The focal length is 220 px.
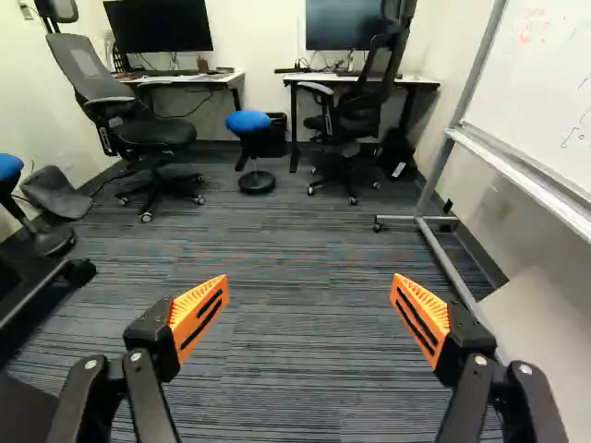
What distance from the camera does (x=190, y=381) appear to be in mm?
848

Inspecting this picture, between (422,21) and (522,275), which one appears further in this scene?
(422,21)

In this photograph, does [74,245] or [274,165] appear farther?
[274,165]

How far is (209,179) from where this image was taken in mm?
2076

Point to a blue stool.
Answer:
(249, 125)

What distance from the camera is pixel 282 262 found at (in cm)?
130.6

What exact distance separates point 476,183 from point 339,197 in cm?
91.2

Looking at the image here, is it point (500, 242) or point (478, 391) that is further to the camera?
point (500, 242)

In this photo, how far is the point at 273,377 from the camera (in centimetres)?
86.3

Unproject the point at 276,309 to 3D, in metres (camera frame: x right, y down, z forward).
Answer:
(-0.129, 0.381, 1.077)

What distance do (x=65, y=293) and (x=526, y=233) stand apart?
7.567 feet

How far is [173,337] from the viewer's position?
0.390 ft

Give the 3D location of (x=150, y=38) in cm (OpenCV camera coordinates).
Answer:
(-125.9, -160.1, 177.5)

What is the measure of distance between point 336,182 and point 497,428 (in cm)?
179.7

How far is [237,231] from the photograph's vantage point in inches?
59.60

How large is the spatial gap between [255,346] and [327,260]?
0.604 meters

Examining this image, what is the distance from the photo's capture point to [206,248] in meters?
1.391

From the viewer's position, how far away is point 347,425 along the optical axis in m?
0.749
